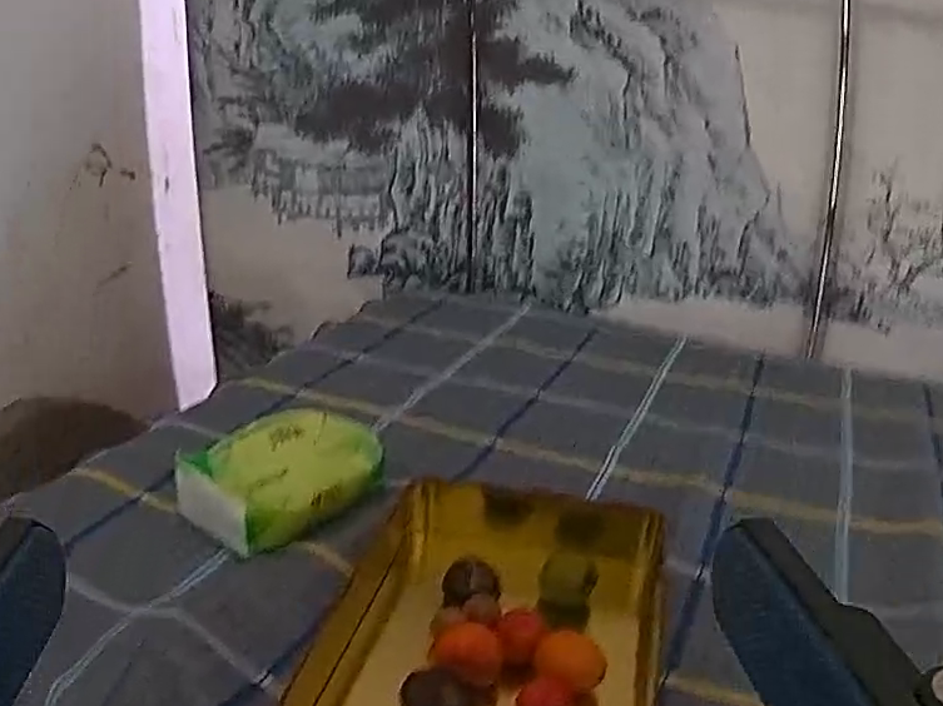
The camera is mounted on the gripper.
Question: To centre the green tissue pack in the photo, should the green tissue pack be slid right or left, as seen from the camera?
(A) right
(B) left
Answer: A

Question: If the wrist turned the camera away from the green tissue pack, would it be turning left or right?
(A) right
(B) left
Answer: A

